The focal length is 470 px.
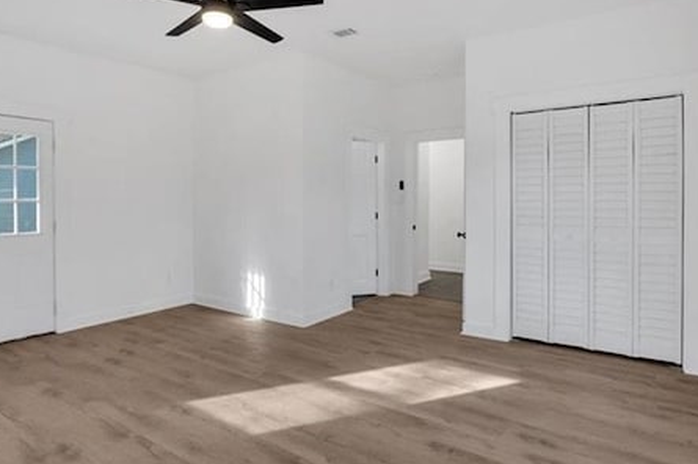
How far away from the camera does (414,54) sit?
16.2 feet

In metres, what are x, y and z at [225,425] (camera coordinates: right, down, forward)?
(-0.73, 1.13, 2.79)

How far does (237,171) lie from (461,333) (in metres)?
3.02

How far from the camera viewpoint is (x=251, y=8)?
9.16ft

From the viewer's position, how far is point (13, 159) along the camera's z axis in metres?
4.34

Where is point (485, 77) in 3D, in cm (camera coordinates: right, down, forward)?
(127, -146, 443)

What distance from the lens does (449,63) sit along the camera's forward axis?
208 inches

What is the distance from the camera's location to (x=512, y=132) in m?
4.36

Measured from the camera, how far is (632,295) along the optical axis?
13.0 ft

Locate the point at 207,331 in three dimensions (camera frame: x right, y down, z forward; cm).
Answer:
(-143, 100, 474)

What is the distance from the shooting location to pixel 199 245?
589 cm

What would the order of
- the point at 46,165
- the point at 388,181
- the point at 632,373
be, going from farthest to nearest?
the point at 388,181
the point at 46,165
the point at 632,373

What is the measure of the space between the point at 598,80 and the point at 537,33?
2.22 feet

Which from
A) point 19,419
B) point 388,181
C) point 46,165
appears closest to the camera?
point 19,419

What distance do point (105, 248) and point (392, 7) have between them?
3858 mm

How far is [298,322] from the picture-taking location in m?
4.98

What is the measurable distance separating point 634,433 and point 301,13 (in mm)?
3688

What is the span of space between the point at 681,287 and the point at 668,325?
32cm

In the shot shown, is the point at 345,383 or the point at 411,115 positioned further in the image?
the point at 411,115

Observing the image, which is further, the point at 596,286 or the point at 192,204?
the point at 192,204

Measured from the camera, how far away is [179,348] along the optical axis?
4.19m

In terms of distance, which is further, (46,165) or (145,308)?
(145,308)

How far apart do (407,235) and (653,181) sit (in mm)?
3196
